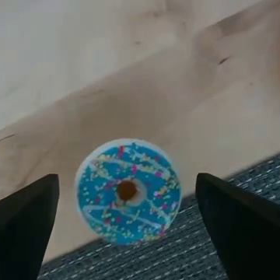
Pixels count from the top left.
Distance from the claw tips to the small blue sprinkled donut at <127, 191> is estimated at 0.3 centimeters.
